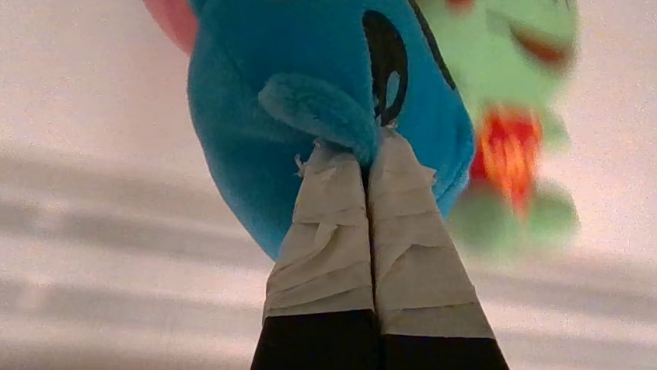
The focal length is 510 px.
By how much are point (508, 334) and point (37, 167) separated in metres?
0.329

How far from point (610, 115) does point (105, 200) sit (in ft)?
1.180

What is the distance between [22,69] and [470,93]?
225 mm

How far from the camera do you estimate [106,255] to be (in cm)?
27.2

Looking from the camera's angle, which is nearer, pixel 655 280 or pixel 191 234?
pixel 191 234

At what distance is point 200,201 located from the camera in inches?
11.17

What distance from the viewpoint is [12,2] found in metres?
0.238

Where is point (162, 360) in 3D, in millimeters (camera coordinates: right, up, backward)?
(-96, -100, -289)

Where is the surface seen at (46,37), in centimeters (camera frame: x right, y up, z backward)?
(-14.3, 7.5, -24.5)

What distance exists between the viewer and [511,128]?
0.272m

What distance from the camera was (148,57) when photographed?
264 millimetres

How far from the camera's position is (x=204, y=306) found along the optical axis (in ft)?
0.967

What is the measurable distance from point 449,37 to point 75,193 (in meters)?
0.208

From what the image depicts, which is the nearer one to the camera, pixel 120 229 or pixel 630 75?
pixel 120 229

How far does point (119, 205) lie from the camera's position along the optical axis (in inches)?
10.64

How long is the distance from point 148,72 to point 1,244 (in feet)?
0.381

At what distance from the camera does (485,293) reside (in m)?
0.365

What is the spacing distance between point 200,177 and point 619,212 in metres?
0.319

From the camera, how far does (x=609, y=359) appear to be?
0.422 meters

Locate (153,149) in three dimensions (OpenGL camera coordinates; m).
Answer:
(-0.095, 0.020, -0.270)

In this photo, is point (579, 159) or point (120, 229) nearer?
point (120, 229)
